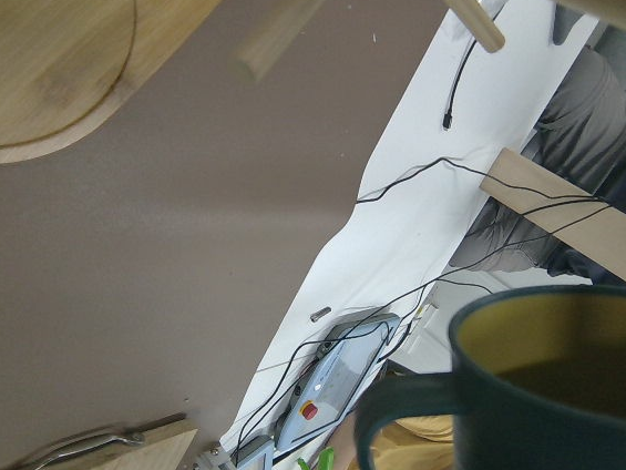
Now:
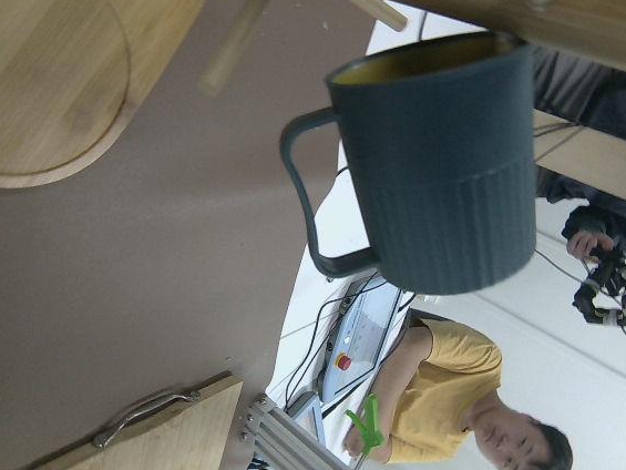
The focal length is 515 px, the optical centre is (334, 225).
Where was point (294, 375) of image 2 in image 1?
[253, 415]
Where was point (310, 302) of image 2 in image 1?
[288, 339]
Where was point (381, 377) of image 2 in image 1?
[344, 428]
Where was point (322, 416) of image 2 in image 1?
[273, 462]
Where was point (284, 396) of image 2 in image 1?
[237, 436]
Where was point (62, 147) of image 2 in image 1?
[27, 121]
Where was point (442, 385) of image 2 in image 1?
[404, 448]
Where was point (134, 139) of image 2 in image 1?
[125, 128]
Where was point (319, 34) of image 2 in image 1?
[368, 52]
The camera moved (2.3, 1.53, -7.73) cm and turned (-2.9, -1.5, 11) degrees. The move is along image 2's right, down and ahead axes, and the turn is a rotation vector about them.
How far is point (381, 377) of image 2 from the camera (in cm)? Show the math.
In image 1: (344, 428)
Lens distortion: small
With the camera's turn undone = (344, 428) rotated by (2.9, 1.5, -11) degrees = (393, 392)
Disparity in y = 392 - 377 = 15 px
Pixels from centre = 392 - 225 = 167 px
Depth = (focal length * move down - pixels from centre * move ahead) / disparity = (515 * 1.53 - 167 * (-7.73)) / 15 = (787.95 - (-1290.91)) / 15 = 2078.86 / 15 = 138.6 cm
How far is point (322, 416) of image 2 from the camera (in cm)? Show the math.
In image 1: (273, 462)
Lens distortion: small
With the camera's turn undone = (273, 462) rotated by (2.9, 1.5, -11) degrees = (330, 437)
Disparity in y = 437 - 416 = 21 px
Pixels from centre = 437 - 225 = 212 px
Depth = (focal length * move down - pixels from centre * move ahead) / disparity = (515 * 1.53 - 212 * (-7.73)) / 21 = (787.95 - (-1638.76)) / 21 = 2426.71 / 21 = 115.6 cm
